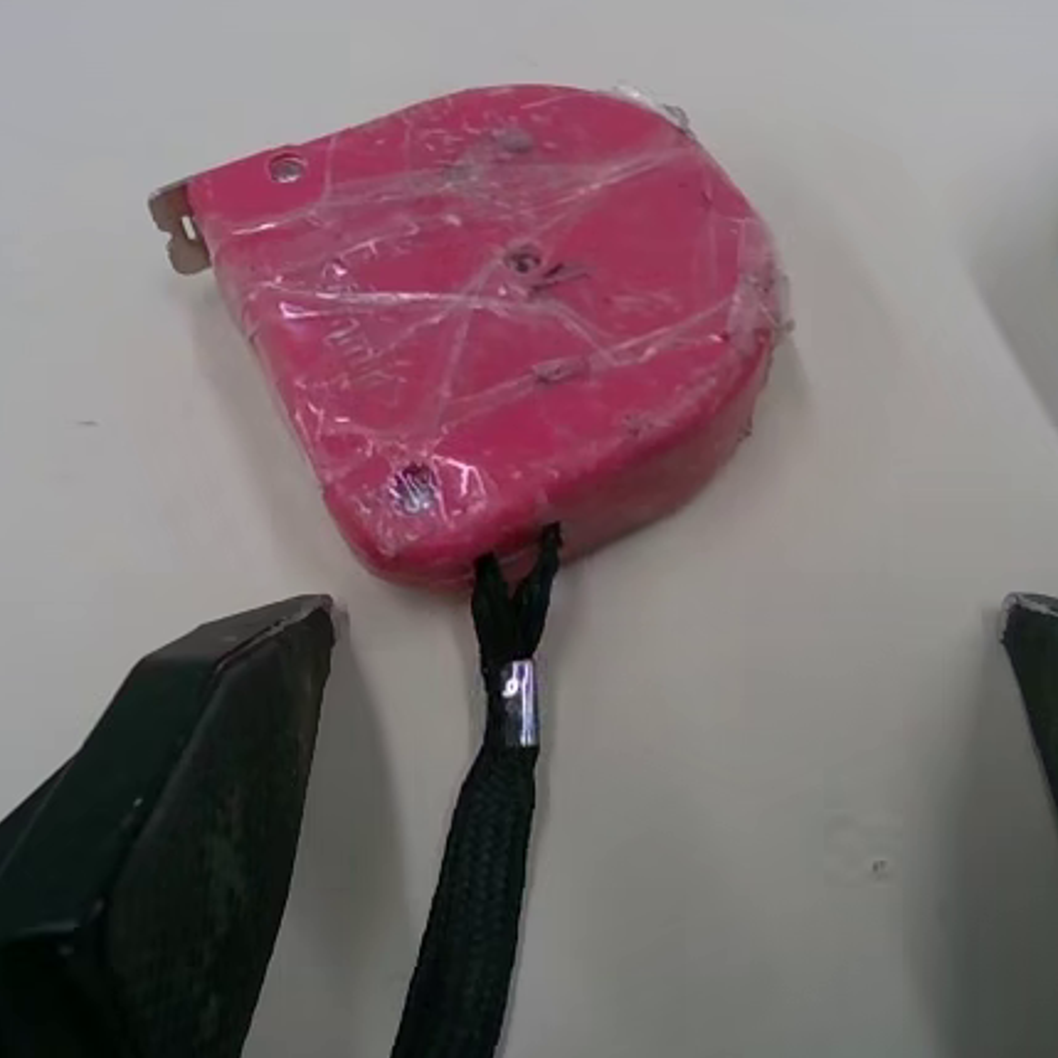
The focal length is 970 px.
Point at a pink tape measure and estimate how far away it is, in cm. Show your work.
Location: (501, 311)
Endpoints: (279, 401), (770, 237)
Apparent size = sqrt((770 - 279)^2 + (401 - 237)^2) = 518 px
Physical size ≈ 5.6 cm
Depth = focal length * physical size / apparent size = 970 * 5.6 / 518 = 10.5 cm
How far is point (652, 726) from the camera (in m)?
0.096
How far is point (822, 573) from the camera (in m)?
0.103
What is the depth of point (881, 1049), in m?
0.082
